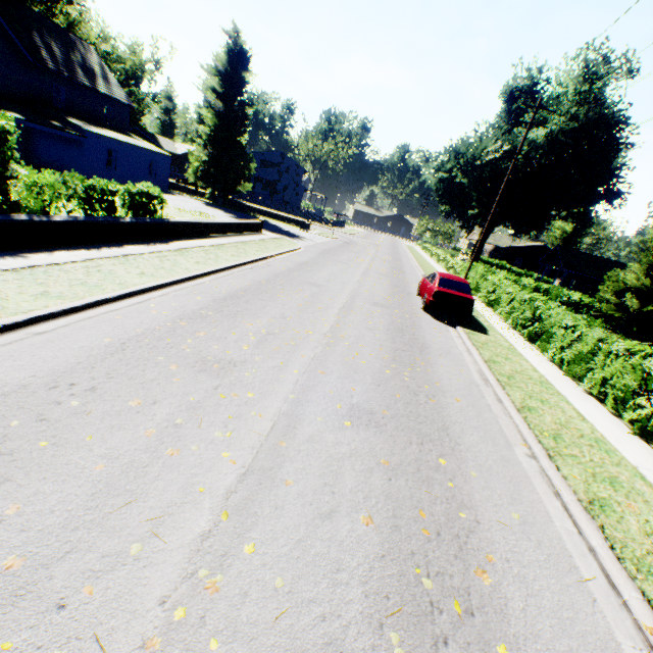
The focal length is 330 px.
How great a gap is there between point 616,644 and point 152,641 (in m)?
4.13

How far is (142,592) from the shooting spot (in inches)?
97.7

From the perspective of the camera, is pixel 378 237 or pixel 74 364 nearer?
pixel 74 364

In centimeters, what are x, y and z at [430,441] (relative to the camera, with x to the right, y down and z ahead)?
(169, 187, 532)

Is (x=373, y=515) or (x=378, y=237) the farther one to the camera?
(x=378, y=237)

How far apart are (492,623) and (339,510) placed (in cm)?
165

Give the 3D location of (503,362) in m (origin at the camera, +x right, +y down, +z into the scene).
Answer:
(5.41, 1.11, 9.98)

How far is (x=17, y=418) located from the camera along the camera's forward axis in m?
3.62

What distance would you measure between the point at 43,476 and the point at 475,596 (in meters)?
4.29

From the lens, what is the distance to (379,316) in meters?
11.4

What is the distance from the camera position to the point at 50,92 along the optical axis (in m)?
25.8

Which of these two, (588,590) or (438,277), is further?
(438,277)

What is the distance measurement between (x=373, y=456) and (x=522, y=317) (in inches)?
512

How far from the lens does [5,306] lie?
5.44 meters

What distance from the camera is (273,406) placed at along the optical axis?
505 cm

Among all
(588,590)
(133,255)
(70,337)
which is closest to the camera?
(588,590)

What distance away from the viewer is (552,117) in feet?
97.5

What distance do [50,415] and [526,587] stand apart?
218 inches

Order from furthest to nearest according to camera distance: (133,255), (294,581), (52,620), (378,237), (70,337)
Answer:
(378,237), (133,255), (70,337), (294,581), (52,620)

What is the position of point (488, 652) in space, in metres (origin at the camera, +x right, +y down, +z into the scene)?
(1.36, 2.73, 2.74)

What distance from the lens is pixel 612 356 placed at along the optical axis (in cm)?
896

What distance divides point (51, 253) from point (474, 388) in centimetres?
1108

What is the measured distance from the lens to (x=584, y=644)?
3.02 meters
